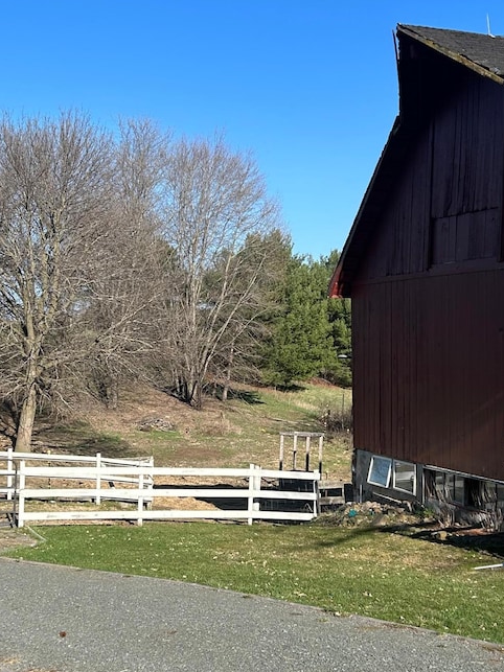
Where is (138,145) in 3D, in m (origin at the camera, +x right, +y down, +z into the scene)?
(-6.36, -10.66, 48.91)

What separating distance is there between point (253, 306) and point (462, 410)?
110 feet

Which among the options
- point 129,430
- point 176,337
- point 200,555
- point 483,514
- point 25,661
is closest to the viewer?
point 25,661

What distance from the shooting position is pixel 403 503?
57.0 ft

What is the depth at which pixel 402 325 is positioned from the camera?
17.2 meters

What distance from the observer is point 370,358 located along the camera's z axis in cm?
1847

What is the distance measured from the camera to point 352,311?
1944 cm

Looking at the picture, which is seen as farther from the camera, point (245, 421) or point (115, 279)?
point (245, 421)

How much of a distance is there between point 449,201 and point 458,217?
1.49ft

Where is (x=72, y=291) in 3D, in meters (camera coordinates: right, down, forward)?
(-5.39, -1.35, 26.09)

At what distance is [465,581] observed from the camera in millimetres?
9859

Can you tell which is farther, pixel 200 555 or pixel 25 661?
pixel 200 555

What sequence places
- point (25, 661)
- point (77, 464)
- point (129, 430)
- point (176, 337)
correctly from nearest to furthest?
1. point (25, 661)
2. point (77, 464)
3. point (129, 430)
4. point (176, 337)

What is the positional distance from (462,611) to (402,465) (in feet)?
30.7

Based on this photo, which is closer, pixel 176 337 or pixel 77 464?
pixel 77 464

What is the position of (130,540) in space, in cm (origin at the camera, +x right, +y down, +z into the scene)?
(-200, 336, 1418)

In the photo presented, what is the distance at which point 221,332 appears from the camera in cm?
4705

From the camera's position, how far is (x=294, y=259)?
52.5 m

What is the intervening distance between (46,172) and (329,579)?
19475mm

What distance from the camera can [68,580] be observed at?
10.1 metres

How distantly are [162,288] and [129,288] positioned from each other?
10.5 meters

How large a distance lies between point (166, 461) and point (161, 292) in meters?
10.2

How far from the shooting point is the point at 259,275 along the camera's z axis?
48.4 meters
